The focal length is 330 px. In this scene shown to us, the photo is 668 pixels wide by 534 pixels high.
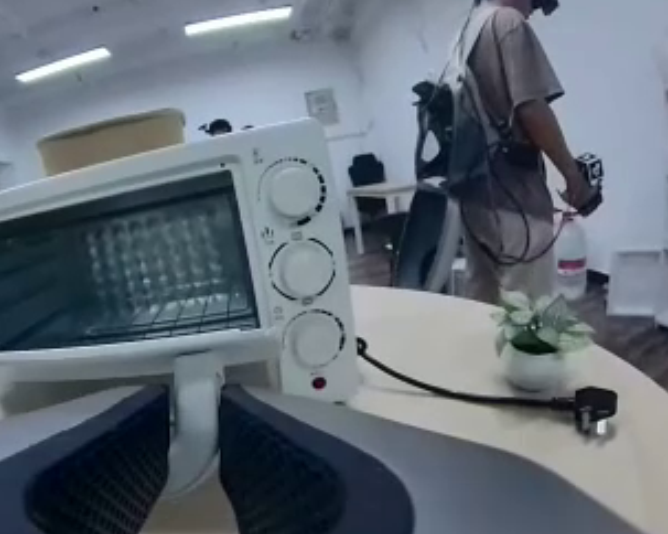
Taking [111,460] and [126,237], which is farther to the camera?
[126,237]

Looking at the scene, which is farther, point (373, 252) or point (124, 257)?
point (373, 252)

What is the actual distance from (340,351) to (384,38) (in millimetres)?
4371

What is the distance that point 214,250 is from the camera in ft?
1.596

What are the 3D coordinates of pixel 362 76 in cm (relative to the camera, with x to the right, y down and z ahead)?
(54.4, -258.6, 437.4)

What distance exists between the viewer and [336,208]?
27.0 cm

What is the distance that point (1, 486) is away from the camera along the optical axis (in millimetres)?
36

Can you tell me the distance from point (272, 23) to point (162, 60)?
1.559m

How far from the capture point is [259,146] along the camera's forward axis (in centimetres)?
24.2

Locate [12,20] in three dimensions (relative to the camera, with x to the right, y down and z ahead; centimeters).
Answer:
(-299.0, -251.2, 169.7)

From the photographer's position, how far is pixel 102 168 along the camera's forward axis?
0.207 meters

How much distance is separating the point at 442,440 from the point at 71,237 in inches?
21.25

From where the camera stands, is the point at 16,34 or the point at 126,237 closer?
the point at 126,237

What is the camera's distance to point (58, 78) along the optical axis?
115.11 inches

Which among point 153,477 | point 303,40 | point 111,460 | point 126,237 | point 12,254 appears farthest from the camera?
point 303,40

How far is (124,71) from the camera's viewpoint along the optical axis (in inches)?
130.80

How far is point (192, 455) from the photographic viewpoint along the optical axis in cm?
10.0

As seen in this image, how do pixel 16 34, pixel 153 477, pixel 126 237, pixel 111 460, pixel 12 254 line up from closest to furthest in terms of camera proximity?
1. pixel 111 460
2. pixel 153 477
3. pixel 12 254
4. pixel 126 237
5. pixel 16 34

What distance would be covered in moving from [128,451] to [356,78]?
16.783 feet

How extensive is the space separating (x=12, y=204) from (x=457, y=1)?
3.462m

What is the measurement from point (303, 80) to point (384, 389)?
464.3cm

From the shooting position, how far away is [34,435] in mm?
54

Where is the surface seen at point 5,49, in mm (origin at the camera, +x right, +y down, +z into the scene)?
(-3535, -2525, 2025)
